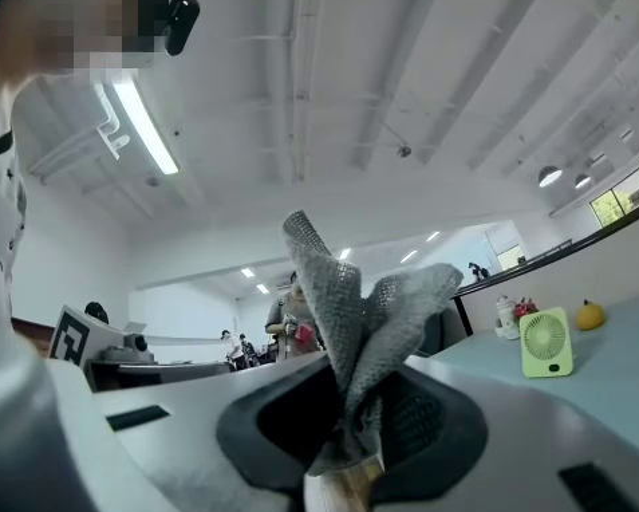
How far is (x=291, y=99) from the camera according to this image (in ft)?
6.073

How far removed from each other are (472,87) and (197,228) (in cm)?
463.4

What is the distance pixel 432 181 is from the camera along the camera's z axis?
3398 mm

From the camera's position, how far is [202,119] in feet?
6.364

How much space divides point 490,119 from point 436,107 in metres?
1.361

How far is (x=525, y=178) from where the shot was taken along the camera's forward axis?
3727 mm

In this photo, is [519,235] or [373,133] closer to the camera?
[373,133]

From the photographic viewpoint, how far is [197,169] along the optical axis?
2.553m

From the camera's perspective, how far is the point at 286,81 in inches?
64.44

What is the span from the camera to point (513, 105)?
6.762 ft

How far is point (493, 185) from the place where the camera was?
11.570 feet

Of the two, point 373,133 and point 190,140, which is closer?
point 190,140

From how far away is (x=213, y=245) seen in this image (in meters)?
2.776

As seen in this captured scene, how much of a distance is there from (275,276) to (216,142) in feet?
14.200

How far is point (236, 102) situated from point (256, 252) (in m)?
1.861

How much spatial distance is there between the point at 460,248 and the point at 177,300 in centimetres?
780.4

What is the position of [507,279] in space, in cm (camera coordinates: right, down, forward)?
(86.2, 12.1, 69.0)

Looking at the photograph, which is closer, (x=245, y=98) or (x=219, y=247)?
(x=245, y=98)

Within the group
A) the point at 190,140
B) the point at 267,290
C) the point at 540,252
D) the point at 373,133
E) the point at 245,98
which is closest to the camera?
the point at 245,98

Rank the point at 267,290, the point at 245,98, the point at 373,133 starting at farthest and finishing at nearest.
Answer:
the point at 267,290
the point at 373,133
the point at 245,98

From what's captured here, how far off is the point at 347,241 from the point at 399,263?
12.395 feet

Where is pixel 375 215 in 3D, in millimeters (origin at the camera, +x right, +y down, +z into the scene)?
(894, -660, 3100)

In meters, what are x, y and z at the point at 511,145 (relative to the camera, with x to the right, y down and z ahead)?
(4.056, -2.433, 2.791)
